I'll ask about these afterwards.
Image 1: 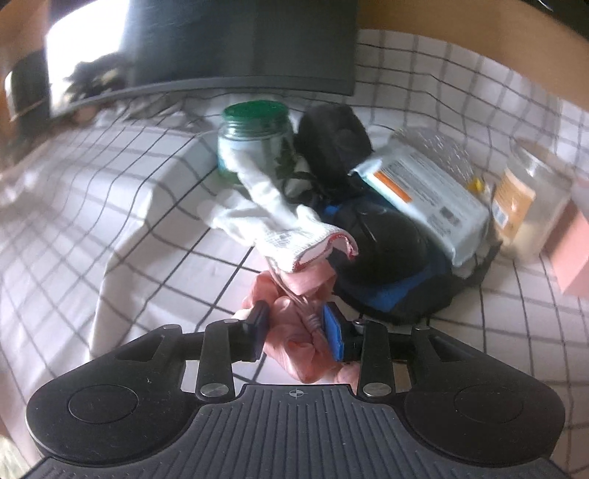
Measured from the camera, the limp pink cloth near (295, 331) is 132 mm away.
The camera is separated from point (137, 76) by 338 mm.
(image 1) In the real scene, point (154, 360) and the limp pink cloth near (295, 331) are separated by 78 mm, point to point.
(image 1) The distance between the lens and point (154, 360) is 66 mm.
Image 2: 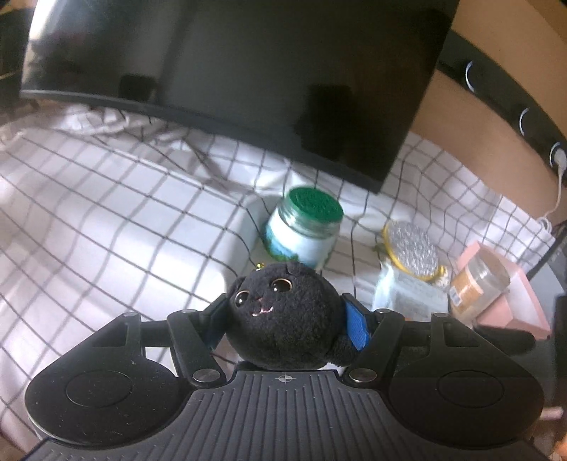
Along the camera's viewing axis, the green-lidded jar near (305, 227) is 265 mm out.
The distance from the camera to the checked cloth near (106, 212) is 232 mm.
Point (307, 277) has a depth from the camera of 117 mm.
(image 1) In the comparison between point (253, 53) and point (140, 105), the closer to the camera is point (253, 53).
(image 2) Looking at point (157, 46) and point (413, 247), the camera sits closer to point (157, 46).
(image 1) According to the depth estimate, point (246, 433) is 46 mm from the camera.
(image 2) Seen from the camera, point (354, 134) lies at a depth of 304 mm.
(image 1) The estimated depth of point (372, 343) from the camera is 84 mm.
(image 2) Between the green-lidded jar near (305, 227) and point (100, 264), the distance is 211 mm.
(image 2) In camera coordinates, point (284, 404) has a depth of 49 mm.
